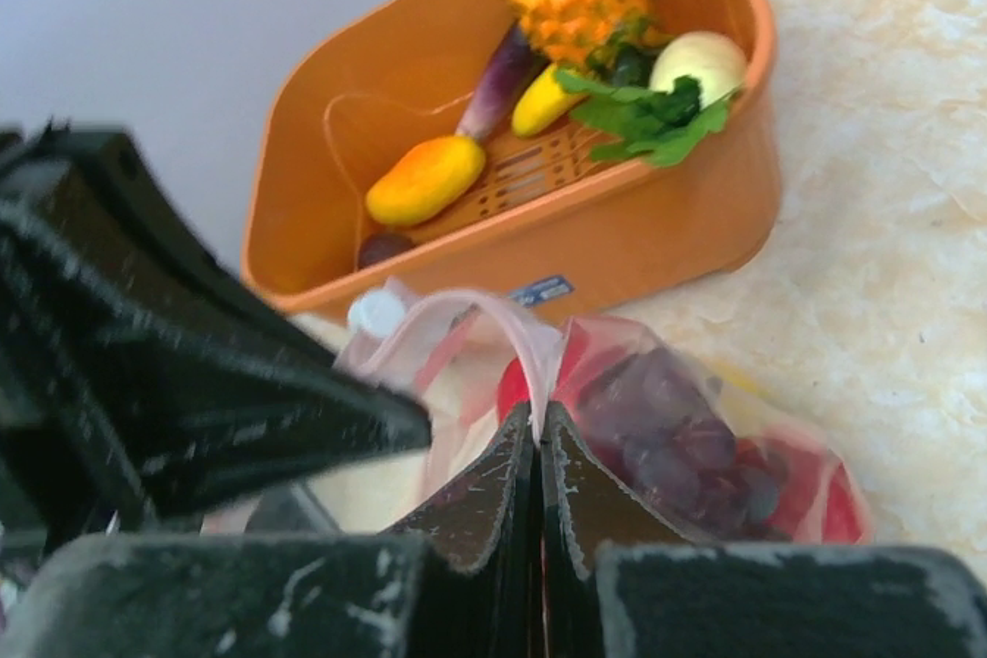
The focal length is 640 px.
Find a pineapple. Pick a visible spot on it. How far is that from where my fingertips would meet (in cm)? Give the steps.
Where the fingertips would meet: at (539, 413), depth ~ 14.9 cm
Pineapple: at (585, 12), depth ~ 40.9 cm
Forward = object depth - fingertip depth = 40.9 - 14.9 = 26.0 cm
Right of the fingertips ~ 2.2 cm
Down from the fingertips ~ -22.3 cm
Total distance = sqrt(forward**2 + right**2 + down**2) = sqrt(26.0**2 + 2.2**2 + (-22.3)**2) = 34.3 cm
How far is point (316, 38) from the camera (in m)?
0.685
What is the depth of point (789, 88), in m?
0.513
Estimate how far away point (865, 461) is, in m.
0.376
